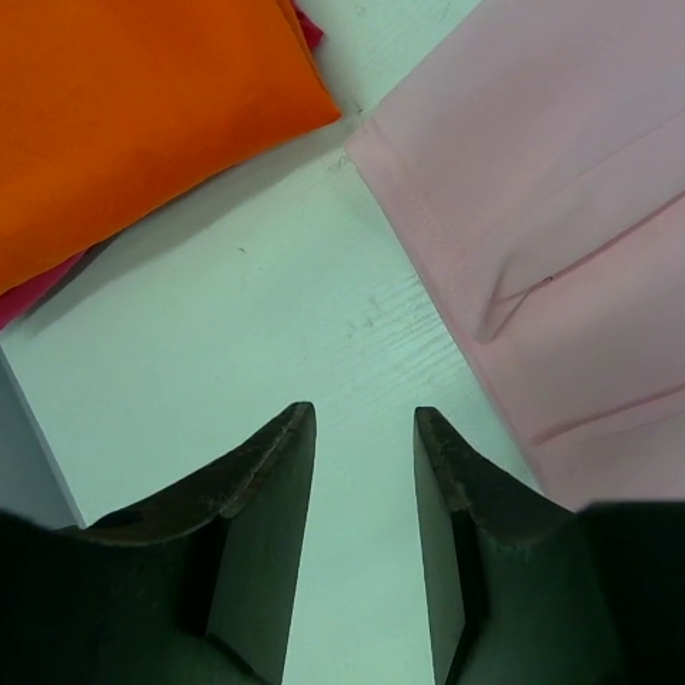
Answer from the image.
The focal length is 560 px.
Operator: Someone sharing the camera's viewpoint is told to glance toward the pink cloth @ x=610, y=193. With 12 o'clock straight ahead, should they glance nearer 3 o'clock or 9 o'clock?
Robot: 3 o'clock
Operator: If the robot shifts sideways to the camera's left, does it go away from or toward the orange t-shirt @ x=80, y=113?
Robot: toward
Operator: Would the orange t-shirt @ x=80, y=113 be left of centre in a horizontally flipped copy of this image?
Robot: no
